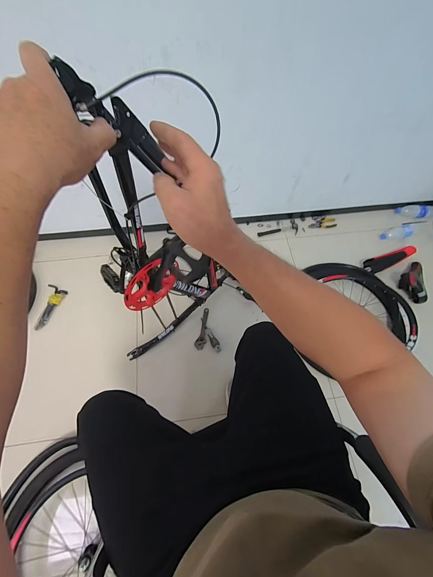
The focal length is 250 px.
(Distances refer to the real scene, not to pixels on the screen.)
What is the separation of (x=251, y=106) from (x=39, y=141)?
92.8 centimetres

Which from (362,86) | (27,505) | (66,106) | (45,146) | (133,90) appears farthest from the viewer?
(362,86)

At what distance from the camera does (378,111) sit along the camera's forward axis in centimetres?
110.2

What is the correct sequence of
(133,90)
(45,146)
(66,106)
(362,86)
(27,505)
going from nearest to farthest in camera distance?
(45,146)
(66,106)
(133,90)
(27,505)
(362,86)

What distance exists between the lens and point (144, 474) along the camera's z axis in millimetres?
477

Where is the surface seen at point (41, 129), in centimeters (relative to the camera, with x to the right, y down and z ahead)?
(-14.8, -13.4, 21.1)

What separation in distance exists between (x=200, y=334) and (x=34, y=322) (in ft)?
2.393

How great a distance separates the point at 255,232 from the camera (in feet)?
4.382

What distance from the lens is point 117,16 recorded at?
65.2cm

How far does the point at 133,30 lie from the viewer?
2.214 feet

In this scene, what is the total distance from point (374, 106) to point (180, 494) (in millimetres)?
1532

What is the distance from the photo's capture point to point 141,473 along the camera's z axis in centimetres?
47.9

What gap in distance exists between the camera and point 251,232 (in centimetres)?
133.1

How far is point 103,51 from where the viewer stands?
69.5cm

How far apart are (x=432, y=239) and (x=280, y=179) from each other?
91.5 cm

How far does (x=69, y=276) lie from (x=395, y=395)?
1296 mm

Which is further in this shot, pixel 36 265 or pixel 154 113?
pixel 36 265

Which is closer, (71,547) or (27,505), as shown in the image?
(71,547)

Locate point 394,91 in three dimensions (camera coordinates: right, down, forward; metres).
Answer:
(0.799, -0.883, 1.122)

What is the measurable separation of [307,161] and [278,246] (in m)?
0.412

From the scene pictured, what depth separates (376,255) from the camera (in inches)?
49.59

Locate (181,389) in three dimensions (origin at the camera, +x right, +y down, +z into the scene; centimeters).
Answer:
(-14.9, 42.5, 105.4)
